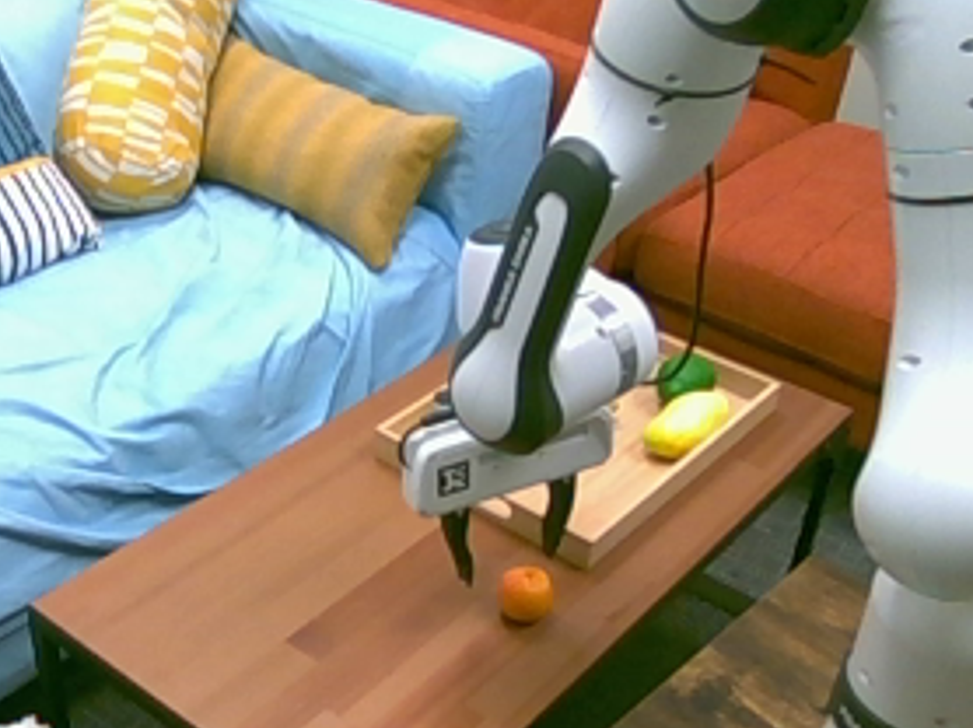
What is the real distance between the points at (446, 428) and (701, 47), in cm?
42.6
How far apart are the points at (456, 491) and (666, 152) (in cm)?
40.0
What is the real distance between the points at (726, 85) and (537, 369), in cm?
23.2
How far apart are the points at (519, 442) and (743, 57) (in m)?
0.31
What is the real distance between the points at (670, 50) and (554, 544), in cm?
55.0
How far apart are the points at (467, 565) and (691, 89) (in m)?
0.52
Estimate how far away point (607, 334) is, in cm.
105.7
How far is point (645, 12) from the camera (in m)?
0.87
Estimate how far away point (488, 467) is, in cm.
122.0
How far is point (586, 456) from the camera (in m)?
1.25
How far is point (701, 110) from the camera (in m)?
0.90
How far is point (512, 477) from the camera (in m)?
1.24
